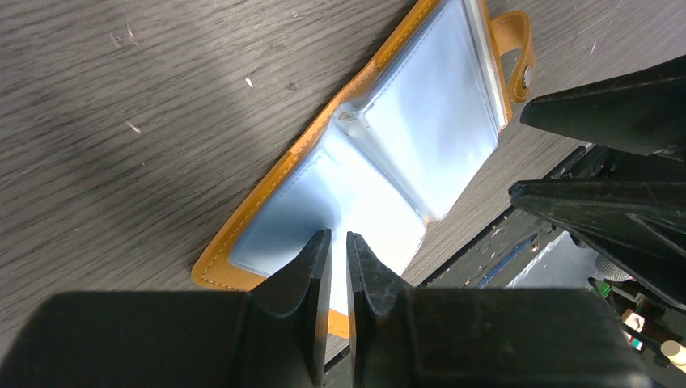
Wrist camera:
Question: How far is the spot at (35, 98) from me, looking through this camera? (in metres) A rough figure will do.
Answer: Approx. 0.08 m

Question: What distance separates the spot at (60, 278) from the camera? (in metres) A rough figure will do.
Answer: Approx. 0.10 m

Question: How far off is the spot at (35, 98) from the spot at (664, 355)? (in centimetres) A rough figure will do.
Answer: Approx. 76 cm

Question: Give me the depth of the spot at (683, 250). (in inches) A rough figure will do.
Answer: Approx. 5 in

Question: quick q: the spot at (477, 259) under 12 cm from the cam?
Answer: No

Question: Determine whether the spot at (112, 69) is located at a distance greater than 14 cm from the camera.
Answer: No

